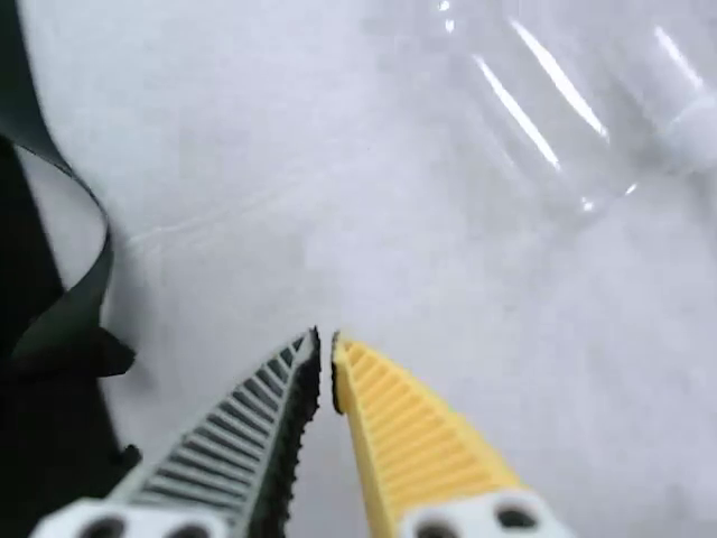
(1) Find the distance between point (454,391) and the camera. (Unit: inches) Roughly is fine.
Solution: 8
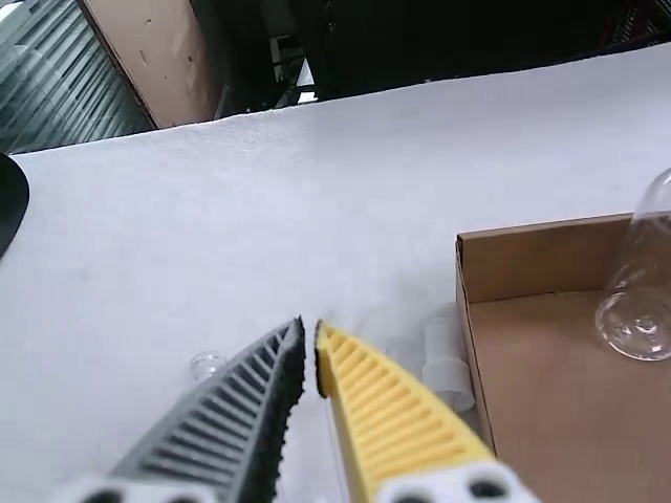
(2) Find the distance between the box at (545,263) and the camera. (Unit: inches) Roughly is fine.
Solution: 10
